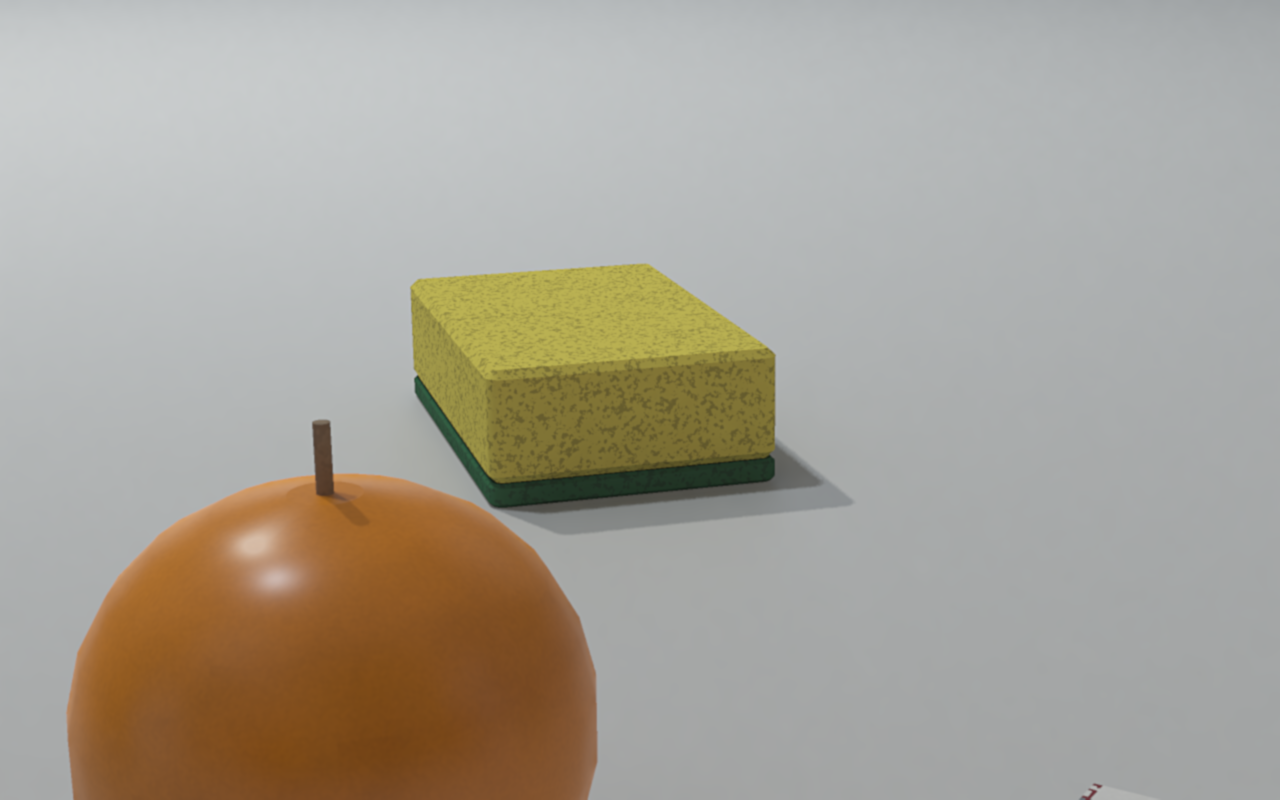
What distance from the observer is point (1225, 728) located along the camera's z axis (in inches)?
14.15

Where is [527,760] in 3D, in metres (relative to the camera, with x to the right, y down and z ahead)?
(-0.015, 0.047, 0.261)

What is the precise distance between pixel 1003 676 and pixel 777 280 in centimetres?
35.7

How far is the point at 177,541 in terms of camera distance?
0.890 ft

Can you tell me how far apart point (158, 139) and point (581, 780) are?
0.877m

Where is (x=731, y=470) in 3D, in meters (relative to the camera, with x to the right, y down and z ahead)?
(0.023, 0.017, 0.495)

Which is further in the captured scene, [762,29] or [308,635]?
[762,29]

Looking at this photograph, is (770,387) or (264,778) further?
(770,387)

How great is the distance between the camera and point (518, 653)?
0.864 feet

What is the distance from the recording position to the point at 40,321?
2.222 ft

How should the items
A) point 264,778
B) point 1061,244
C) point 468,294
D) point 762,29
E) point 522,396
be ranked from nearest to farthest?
point 264,778, point 522,396, point 468,294, point 1061,244, point 762,29

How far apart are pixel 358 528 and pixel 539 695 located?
3.2 centimetres

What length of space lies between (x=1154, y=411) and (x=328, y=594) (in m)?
0.352

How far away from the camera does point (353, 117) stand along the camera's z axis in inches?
46.03

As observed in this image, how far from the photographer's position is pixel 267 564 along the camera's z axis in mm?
260

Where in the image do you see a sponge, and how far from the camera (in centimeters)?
(591,384), 47.9 centimeters

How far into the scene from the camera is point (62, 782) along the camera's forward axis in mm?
344

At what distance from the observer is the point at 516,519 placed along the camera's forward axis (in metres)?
0.474
